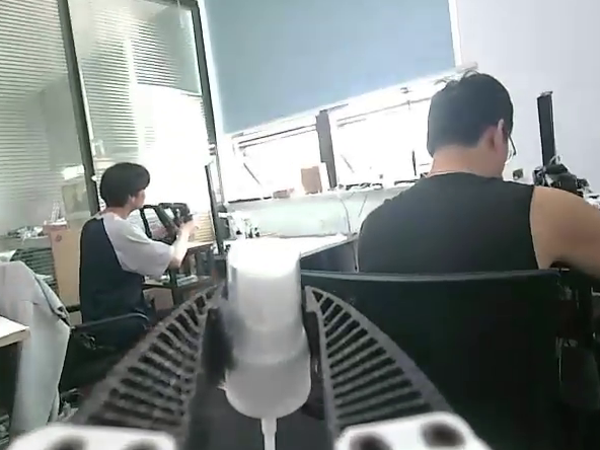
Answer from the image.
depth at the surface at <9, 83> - 2.77 m
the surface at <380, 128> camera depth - 2.82 m
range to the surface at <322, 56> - 2.90 m
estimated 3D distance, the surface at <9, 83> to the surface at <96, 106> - 0.54 m
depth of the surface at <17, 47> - 2.80 m
